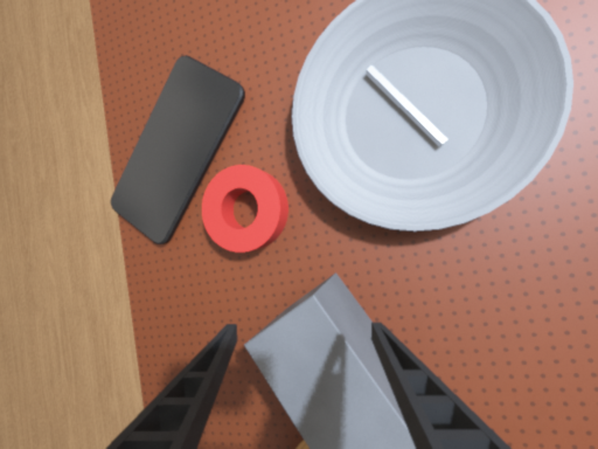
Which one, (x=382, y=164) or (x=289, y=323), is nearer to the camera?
(x=289, y=323)

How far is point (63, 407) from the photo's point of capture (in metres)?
1.165

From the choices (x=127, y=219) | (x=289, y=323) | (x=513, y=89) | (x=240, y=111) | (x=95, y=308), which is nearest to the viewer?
(x=289, y=323)

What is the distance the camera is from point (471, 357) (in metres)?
0.189

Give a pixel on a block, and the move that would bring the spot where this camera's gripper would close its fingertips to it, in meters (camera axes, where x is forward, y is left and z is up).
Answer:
[329,372], offset (0.033, -0.014, -0.033)

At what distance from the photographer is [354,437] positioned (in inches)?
5.45

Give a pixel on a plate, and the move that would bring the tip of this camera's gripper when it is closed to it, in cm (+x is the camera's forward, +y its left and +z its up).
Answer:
(456, 83), offset (8.0, -10.3, 13.5)

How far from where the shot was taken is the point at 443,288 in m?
0.194

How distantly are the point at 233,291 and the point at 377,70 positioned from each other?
20.4cm

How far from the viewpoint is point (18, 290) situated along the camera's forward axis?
124.9 cm

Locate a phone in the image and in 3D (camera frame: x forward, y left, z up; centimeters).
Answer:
(176, 147), at (24.7, 10.7, 6.7)

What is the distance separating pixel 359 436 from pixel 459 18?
0.250 m

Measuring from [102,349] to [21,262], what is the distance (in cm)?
56.9

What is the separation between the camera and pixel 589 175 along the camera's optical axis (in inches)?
6.74

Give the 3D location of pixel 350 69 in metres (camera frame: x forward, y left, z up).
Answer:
(0.204, -0.038, 0.112)

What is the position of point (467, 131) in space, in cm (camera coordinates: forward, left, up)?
(18.6, -11.2, 6.1)

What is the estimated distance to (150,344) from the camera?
265mm

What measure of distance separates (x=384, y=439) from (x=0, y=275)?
71.43 inches

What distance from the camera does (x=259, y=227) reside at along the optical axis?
213 mm

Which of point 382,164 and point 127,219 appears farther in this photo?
point 127,219
